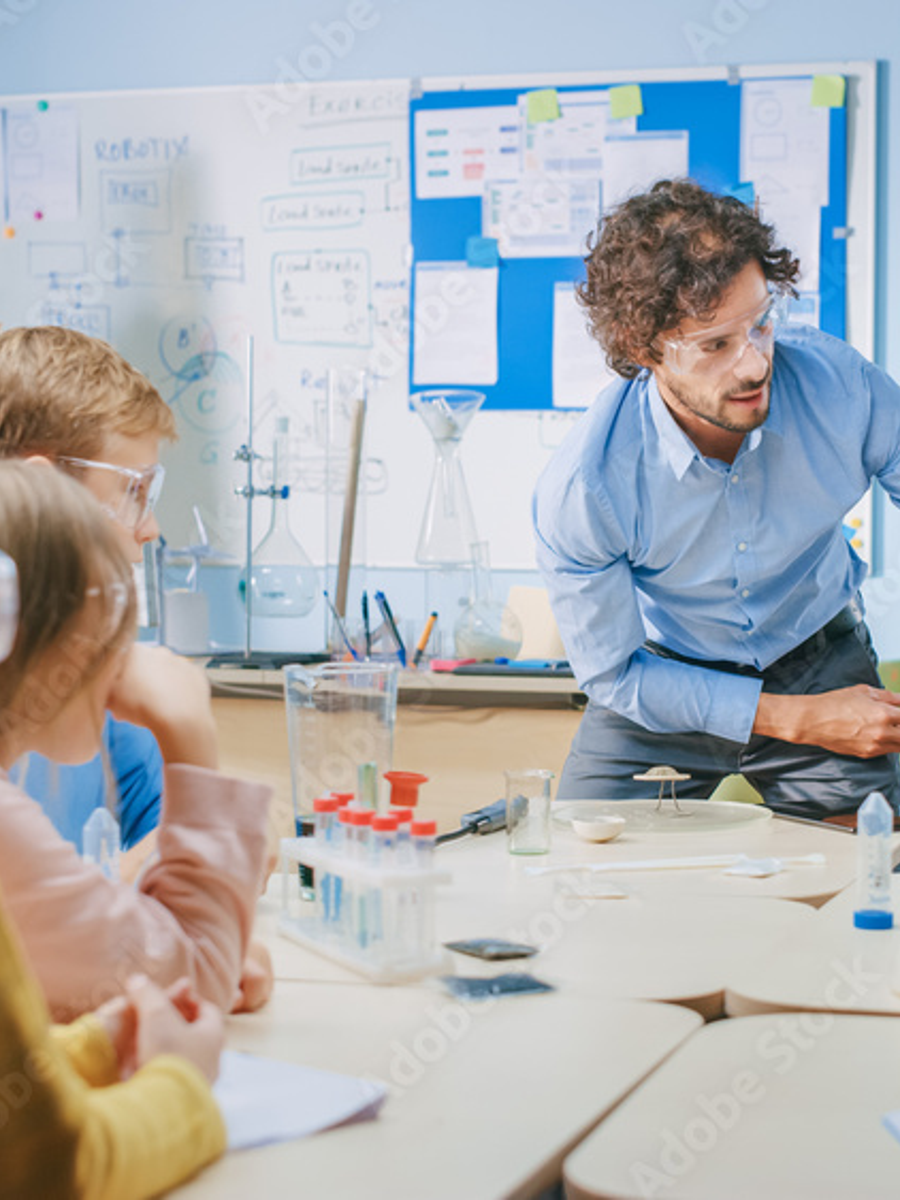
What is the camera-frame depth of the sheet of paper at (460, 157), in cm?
401.6
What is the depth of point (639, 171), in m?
3.914
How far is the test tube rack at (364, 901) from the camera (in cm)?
144.1
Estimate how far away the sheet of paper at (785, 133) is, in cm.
383.2
